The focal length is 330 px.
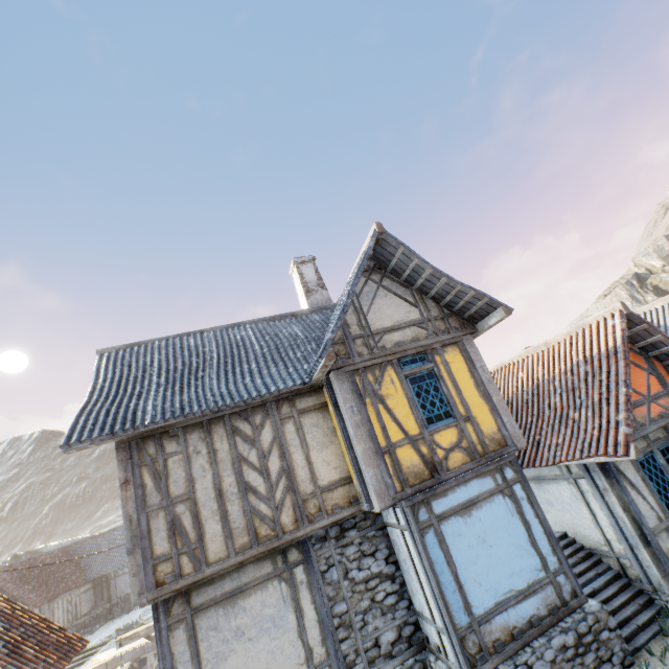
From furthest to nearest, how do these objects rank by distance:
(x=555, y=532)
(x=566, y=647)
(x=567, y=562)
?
(x=555, y=532), (x=567, y=562), (x=566, y=647)

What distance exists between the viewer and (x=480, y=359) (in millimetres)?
8750

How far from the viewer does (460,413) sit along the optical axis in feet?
26.1

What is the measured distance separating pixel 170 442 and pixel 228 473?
1380mm

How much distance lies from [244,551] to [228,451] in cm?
195

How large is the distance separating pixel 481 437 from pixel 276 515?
4.89 metres

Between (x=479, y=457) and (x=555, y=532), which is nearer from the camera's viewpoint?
(x=479, y=457)

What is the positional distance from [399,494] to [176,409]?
5.01 m

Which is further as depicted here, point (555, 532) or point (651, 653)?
point (555, 532)

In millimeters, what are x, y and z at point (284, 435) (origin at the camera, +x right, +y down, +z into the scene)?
(-1143, 2322, 7699)

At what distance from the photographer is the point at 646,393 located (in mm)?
8484

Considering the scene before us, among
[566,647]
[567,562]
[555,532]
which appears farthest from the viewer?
[555,532]

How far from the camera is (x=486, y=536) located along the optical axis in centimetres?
685

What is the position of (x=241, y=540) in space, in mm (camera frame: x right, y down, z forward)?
(-1847, 4123, 6680)

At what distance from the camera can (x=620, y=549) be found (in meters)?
7.76

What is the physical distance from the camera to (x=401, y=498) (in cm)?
680

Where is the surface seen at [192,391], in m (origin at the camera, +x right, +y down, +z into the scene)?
(-3.25, 1.31, 7.68)

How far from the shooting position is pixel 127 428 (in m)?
6.60

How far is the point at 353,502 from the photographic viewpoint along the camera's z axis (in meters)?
7.40

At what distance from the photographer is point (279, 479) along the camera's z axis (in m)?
7.26

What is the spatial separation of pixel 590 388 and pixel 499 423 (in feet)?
8.64

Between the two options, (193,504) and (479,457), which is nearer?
(193,504)

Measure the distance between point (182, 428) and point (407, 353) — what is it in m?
5.41
